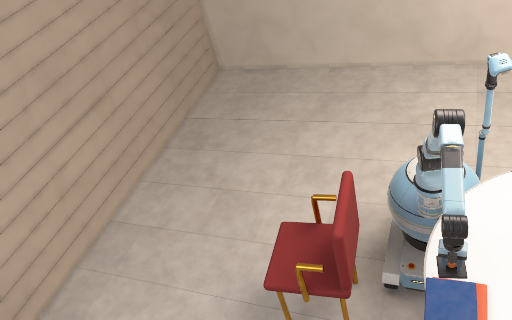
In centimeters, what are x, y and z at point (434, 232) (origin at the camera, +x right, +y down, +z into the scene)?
(87.2, 35.4, 221.1)

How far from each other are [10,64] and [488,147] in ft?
11.728

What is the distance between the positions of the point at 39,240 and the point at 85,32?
1648mm

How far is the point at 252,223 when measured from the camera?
3.562m

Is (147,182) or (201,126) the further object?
(201,126)

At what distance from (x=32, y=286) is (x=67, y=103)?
1.379 metres

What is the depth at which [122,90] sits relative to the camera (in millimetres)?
4038

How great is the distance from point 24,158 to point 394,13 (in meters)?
3.534

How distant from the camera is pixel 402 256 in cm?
277.9

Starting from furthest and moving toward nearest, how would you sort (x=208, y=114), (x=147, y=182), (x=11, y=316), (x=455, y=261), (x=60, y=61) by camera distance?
(x=208, y=114), (x=147, y=182), (x=60, y=61), (x=11, y=316), (x=455, y=261)

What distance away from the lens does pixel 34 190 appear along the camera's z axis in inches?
128.13

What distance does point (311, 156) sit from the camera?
4006mm

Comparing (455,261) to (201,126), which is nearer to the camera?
(455,261)

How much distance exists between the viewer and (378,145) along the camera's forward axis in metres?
3.912

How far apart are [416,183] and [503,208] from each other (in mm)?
418

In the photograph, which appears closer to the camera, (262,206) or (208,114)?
(262,206)

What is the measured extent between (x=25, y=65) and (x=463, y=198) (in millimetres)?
2900

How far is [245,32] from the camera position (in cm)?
516.1

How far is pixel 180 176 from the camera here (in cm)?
422.3

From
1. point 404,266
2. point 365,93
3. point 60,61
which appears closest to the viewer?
point 404,266

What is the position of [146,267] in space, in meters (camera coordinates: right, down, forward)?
(-0.840, 0.825, 3.471)

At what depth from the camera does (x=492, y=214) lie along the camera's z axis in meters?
2.206

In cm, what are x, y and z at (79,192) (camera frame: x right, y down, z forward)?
(-142.3, 26.2, 364.6)
